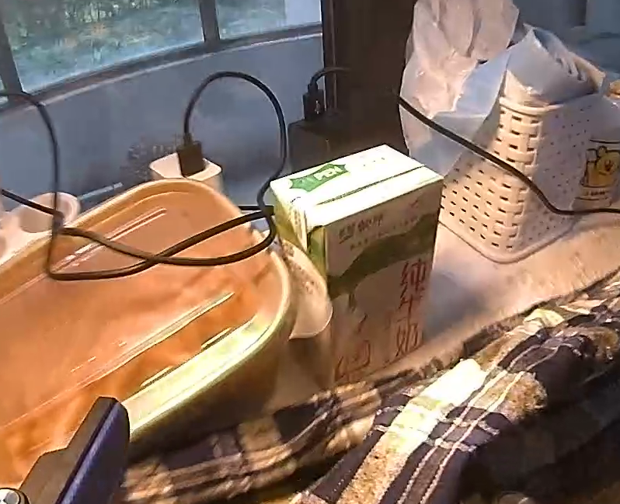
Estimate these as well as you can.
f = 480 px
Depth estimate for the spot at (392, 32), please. 12.9 in
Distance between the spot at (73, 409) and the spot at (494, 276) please 10.2 in
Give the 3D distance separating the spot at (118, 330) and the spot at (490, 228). 9.5 in
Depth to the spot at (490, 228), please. 12.1 in
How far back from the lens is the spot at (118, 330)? 7.5 in
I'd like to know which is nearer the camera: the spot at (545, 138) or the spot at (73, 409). the spot at (73, 409)
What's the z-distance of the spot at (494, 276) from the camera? 11.9 in
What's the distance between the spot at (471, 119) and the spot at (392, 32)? 4.3 in
